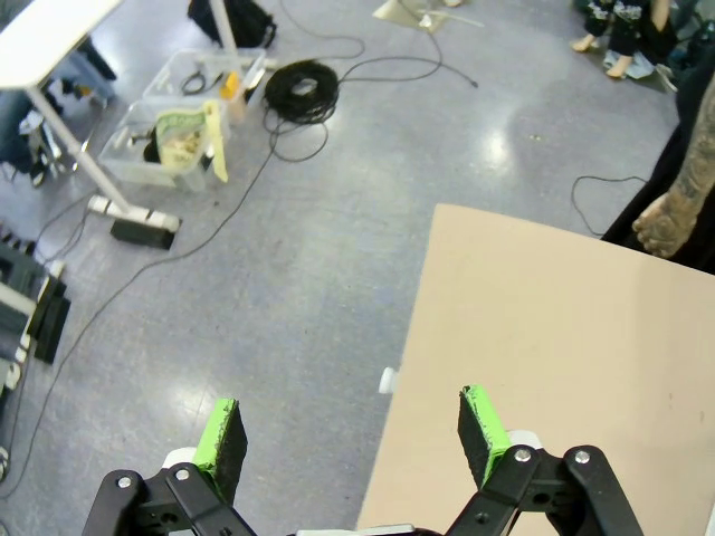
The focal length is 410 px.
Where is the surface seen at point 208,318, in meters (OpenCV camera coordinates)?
(-0.535, 0.161, 1.482)

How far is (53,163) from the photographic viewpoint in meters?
1.896

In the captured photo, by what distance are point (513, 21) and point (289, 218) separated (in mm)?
2003

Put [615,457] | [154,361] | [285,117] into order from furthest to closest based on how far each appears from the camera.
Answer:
1. [285,117]
2. [154,361]
3. [615,457]

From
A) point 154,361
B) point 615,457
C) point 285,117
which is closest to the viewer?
point 615,457

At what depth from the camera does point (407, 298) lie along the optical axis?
1.465m

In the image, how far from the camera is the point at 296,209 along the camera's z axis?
1.641m

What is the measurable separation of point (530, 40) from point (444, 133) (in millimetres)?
1097

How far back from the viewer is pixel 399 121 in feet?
5.887

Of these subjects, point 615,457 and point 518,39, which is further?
point 518,39

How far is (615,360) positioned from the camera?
38.5 cm

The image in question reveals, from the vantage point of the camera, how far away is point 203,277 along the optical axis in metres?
1.552

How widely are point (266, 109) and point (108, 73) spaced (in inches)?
46.61

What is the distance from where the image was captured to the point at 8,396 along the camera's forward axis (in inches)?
54.66

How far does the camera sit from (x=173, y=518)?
84mm

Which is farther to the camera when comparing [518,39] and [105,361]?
[518,39]

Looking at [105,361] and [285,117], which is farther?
[285,117]

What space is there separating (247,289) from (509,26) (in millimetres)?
2260

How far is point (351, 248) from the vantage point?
1.554m

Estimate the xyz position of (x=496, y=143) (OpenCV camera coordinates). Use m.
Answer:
(0.680, -0.612, 1.710)

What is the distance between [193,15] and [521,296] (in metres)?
2.308

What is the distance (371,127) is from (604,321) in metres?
1.580

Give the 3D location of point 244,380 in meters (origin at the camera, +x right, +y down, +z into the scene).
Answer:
(-0.372, 0.369, 1.382)
